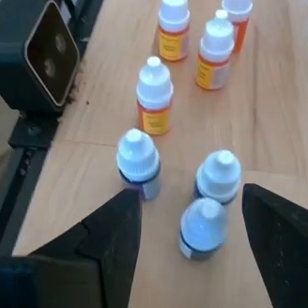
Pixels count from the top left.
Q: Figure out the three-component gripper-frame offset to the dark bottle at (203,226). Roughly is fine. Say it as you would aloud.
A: Zero centimetres to the right, one centimetre down, zero centimetres back.
